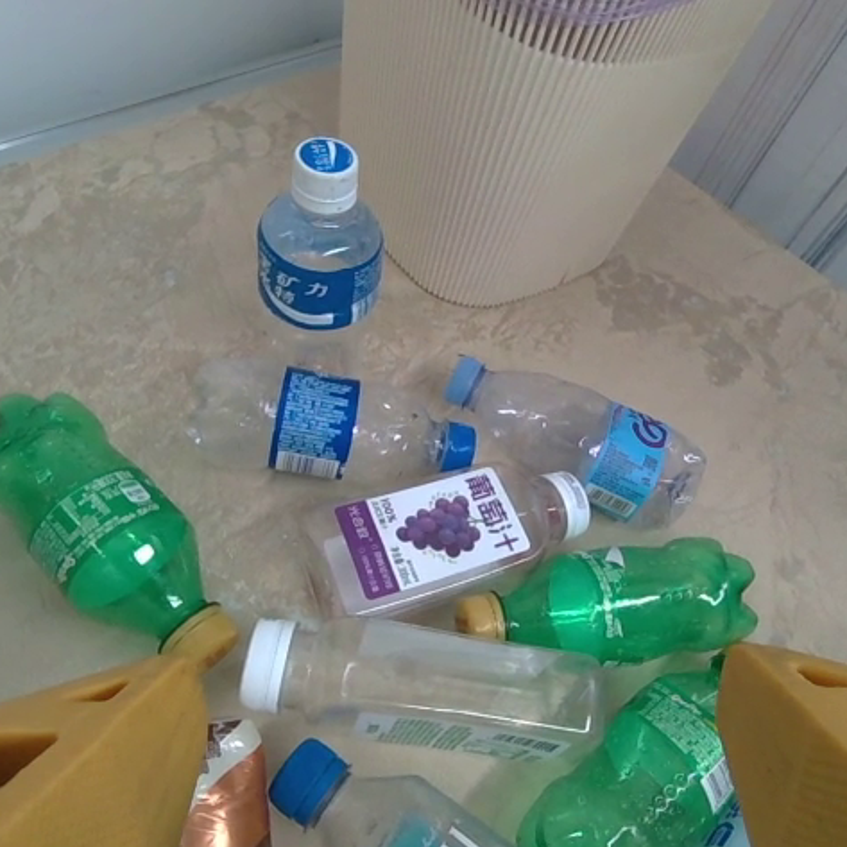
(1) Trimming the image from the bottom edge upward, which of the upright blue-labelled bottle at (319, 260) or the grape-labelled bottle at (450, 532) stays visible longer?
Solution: the upright blue-labelled bottle
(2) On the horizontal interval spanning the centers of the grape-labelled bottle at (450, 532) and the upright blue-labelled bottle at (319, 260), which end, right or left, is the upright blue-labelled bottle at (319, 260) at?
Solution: left
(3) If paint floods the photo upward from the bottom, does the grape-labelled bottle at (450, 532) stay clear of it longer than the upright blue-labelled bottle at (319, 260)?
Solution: no
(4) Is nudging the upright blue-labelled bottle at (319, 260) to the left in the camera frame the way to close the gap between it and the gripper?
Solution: no
